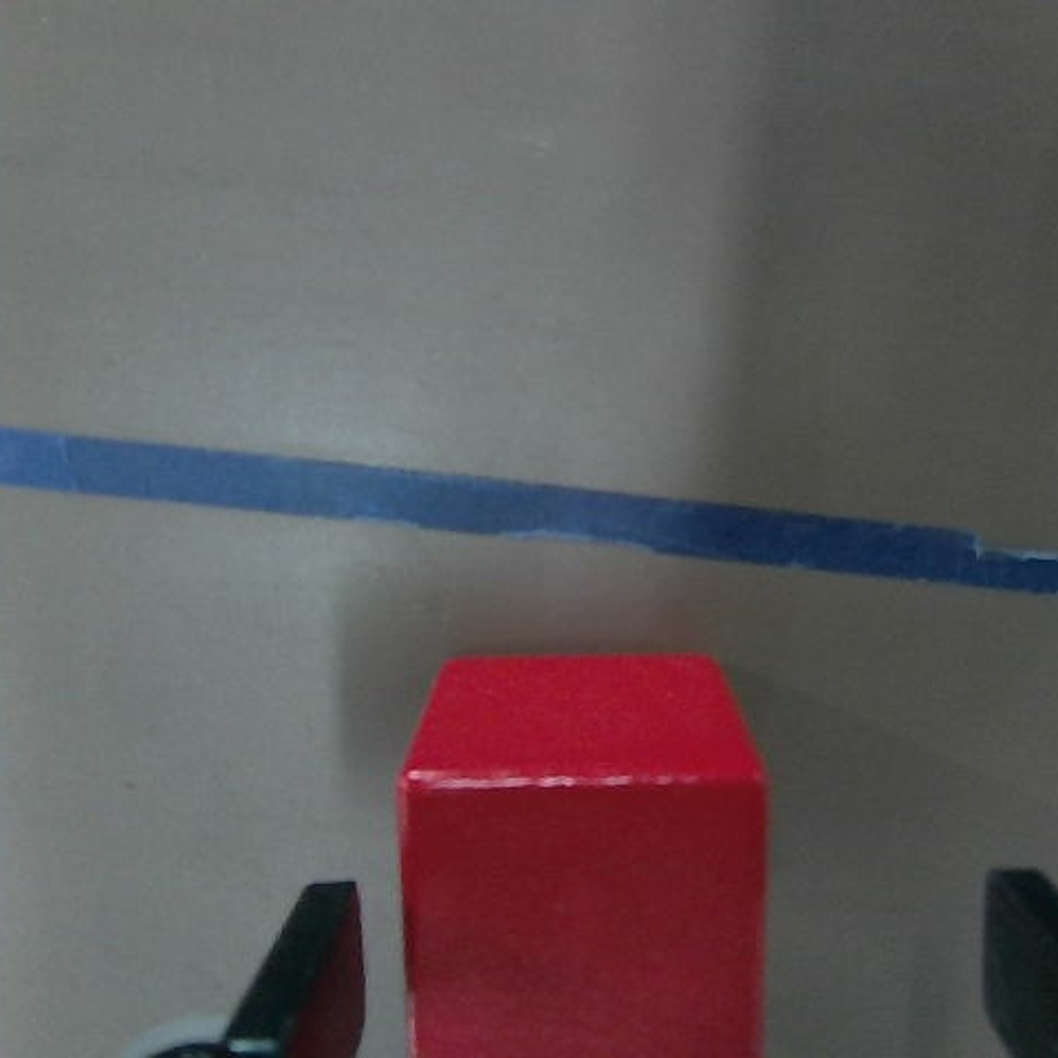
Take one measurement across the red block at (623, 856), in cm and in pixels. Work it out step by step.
Real size: about 4.8 cm
Opposite edges: (402, 856), (763, 856)
Size in pixels = 763 - 402 = 361 px
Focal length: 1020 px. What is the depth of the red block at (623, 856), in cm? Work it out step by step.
Distance = focal length * real size / size in pixels = 1020 * 4.8 / 361 = 13.6 cm
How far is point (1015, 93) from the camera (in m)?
0.168
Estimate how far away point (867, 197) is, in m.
0.170
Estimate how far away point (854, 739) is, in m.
0.188
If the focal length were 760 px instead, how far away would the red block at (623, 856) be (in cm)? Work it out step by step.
Distance = focal length * real size / size in pixels = 760 * 4.8 / 361 = 10.1 cm
